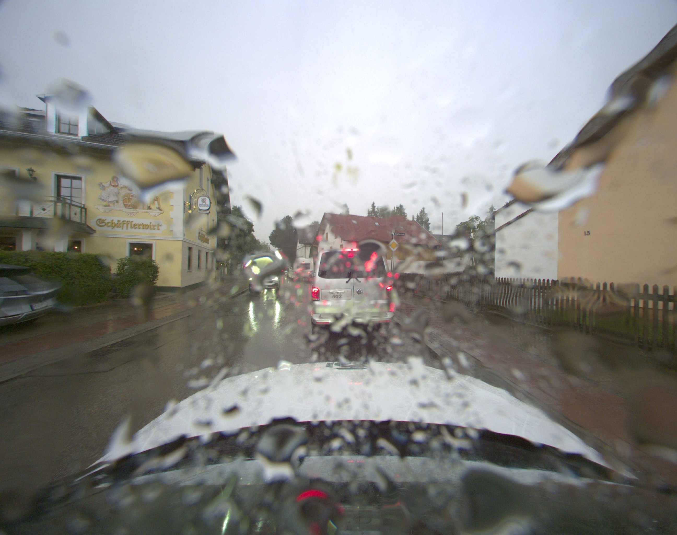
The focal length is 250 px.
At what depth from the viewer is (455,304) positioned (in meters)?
8.91

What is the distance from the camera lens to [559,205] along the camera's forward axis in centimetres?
792

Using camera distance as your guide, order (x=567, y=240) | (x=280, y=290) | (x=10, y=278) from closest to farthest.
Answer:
(x=10, y=278) → (x=567, y=240) → (x=280, y=290)

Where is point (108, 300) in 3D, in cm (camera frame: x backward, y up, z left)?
(-1029, -140, 953)

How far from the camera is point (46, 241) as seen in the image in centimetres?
1144

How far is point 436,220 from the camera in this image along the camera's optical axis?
969 inches

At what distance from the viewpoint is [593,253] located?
708cm

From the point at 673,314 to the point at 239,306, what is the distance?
35.9 ft

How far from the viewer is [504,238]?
19998 millimetres

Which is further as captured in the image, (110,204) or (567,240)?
(110,204)

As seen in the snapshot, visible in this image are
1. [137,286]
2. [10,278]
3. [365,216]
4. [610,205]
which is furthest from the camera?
[365,216]

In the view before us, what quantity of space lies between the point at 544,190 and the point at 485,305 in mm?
4496

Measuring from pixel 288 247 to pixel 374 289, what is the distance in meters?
73.1

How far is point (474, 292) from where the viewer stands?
7867 millimetres

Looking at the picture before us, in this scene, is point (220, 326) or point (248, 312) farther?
point (248, 312)

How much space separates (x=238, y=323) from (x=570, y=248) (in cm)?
1005

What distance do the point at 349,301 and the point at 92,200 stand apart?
14.2 m

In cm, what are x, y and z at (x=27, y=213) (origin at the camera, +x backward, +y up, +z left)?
(-1025, 209, 1277)

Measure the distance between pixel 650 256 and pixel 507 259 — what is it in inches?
584

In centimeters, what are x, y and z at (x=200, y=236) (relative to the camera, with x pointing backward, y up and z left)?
(-1742, 200, 980)

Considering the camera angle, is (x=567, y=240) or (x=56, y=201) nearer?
(x=567, y=240)

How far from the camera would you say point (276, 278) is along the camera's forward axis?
662 inches

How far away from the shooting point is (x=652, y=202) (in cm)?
604
